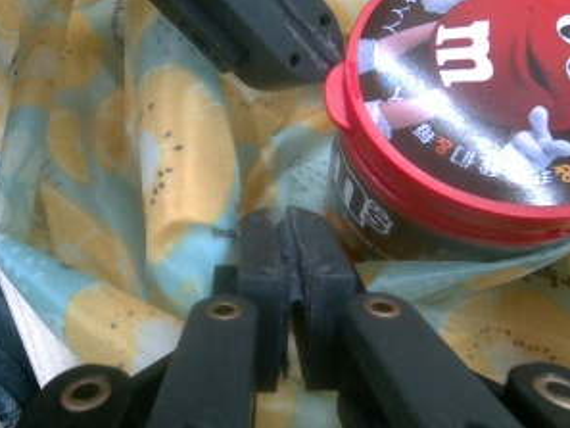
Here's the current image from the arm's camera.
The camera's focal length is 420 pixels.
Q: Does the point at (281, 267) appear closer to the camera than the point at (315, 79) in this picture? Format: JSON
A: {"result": true}
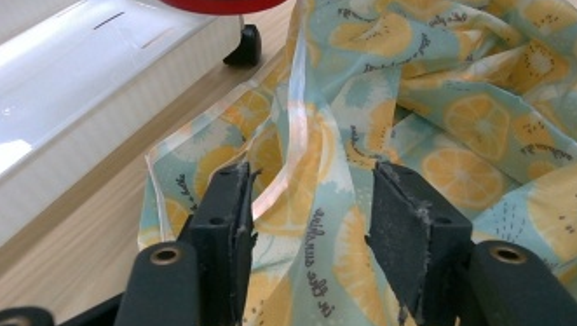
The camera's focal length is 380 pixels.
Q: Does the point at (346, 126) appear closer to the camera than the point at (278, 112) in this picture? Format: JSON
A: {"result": false}
